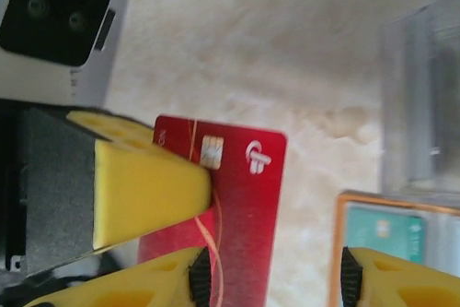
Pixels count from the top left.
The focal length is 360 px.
Q: If a crop box centered on the teal card at x=385, y=235 were slid until it was centered on the red credit card at x=228, y=198, would it slide left or right?
A: left
Q: Would the red credit card at x=228, y=198 need a longer hook than the teal card at x=385, y=235 to pull it in to the camera?
A: no
Q: Would the teal card at x=385, y=235 have to move leftward in the picture to reach its centre?
A: yes
Q: If the arm drove the camera straight at either of the red credit card at x=228, y=198 or the teal card at x=385, y=235 at the same speed, which would leave less time to stop before impact?
A: the red credit card
